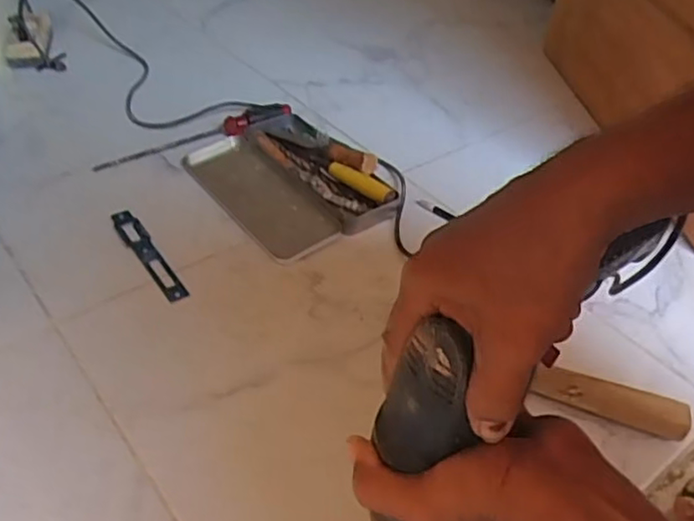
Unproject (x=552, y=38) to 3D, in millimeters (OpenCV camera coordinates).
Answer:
(373, -403, 1185)

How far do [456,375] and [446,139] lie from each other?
0.768 m

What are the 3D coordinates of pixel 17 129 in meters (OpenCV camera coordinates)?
(-0.480, -0.191, 0.952)

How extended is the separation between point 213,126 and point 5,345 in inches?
18.45

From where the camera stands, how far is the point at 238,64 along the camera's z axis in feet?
3.904

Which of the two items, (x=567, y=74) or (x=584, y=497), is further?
(x=567, y=74)

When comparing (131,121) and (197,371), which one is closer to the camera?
(197,371)

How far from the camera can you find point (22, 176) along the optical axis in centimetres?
88.6

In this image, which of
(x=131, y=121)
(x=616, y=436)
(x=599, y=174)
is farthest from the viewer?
(x=131, y=121)

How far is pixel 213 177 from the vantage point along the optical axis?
0.916 metres

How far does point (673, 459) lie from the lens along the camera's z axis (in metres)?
0.623

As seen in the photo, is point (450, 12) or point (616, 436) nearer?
point (616, 436)

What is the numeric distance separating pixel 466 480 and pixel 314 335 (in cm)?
38.7

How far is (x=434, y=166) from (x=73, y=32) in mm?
758

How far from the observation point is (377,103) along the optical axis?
3.594 ft

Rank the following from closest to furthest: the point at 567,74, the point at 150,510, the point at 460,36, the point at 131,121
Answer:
the point at 150,510 < the point at 131,121 < the point at 567,74 < the point at 460,36

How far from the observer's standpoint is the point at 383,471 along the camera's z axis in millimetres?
366

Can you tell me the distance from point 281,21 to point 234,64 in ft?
0.637

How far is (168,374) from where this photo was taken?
0.662 meters

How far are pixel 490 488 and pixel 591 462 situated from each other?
0.054m

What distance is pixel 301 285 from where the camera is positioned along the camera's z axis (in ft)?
2.526

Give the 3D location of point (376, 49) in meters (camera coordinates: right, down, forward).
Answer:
(0.056, -0.407, 1.258)

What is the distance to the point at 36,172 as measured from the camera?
0.899 m
